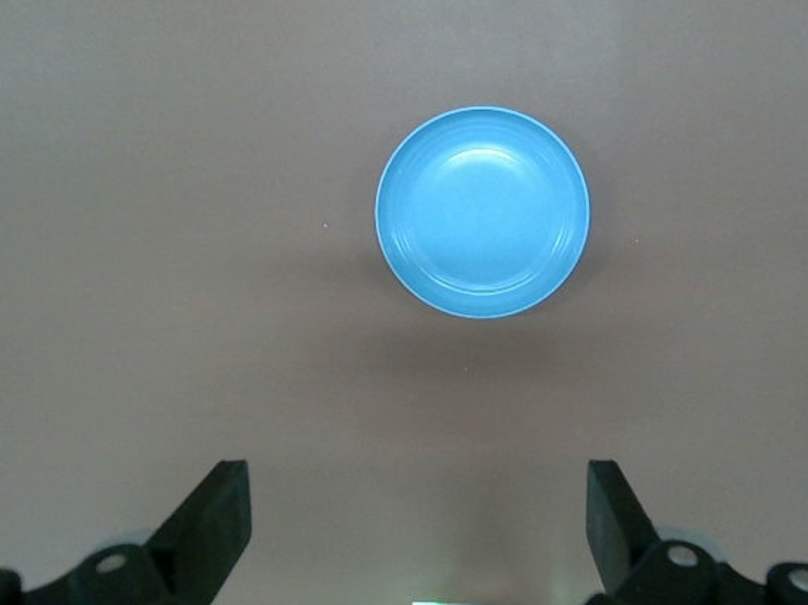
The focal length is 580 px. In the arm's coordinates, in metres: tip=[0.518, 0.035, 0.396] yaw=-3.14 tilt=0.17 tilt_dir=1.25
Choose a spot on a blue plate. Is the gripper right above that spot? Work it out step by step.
Blue plate: at (481, 213)
Going straight down, the gripper lands at: (467, 219)
Gap right in the image ≈ 0.014 m
Gap up in the image ≈ 0.006 m
Image right, in the arm's axes = (cos(yaw), sin(yaw)) = (cos(-3.14), sin(-3.14)) = (-1.000, -0.002)
Image up, in the arm's axes = (-sin(yaw), cos(yaw)) = (0.002, -1.000)
Move = gap right × image right + gap up × image up = 0.014 × (-1.000, -0.002) + 0.006 × (0.002, -1.000) = (-0.014, -0.006) m
Goal = tip + move = (0.518, 0.035) + (-0.014, -0.006) = (0.504, 0.029) m
Distance to move = √((-0.014)² + (-0.006)²) = 0.015 m
Lined up (within 0.02 m)? 0.015 < 0.02, so yes
